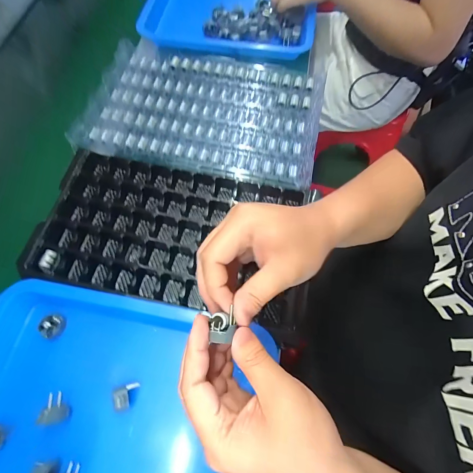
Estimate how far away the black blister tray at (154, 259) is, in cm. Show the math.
Endpoints: (38, 224), (306, 294)
True span ≈ 37.6 cm
Span in pixels = sqrt((306 - 38)^2 + (294 - 224)^2) = 277 px
Focal length ≈ 280 px
Distance from the camera = focal length * true span / span in pixels = 280 * 37.6 / 277 = 38.0 cm
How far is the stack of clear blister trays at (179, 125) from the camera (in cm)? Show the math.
Endpoints: (88, 101), (316, 140)
True span ≈ 38.6 cm
Span in pixels = sqrt((316 - 88)^2 + (140 - 101)^2) = 231 px
Distance from the camera = focal length * true span / span in pixels = 280 * 38.6 / 231 = 46.8 cm
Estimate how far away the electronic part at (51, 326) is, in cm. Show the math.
Endpoints: (38, 326), (65, 326)
True span ≈ 3.3 cm
Span in pixels = 65 - 38 = 27 px
Distance from the camera = focal length * true span / span in pixels = 280 * 3.3 / 27 = 34.2 cm
